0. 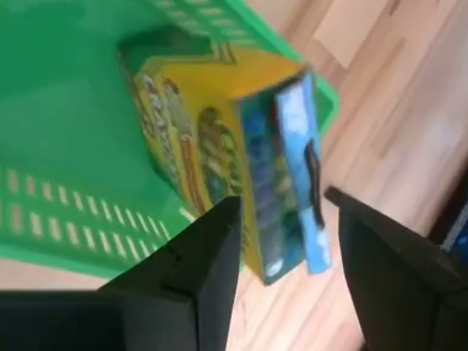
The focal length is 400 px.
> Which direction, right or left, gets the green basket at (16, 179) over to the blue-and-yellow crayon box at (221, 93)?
Right
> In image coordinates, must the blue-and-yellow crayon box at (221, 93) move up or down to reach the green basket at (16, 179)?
Down
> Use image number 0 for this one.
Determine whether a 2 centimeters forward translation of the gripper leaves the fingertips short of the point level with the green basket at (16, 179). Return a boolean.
True
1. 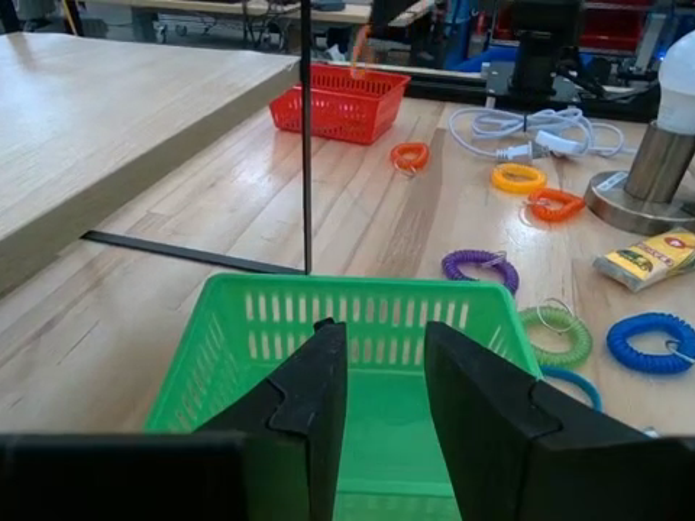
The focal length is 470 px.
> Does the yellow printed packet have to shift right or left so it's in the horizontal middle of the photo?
Left
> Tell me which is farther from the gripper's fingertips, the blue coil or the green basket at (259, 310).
The blue coil
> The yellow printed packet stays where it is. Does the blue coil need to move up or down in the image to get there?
Up
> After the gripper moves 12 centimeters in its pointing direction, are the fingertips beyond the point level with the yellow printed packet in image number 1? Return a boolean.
False
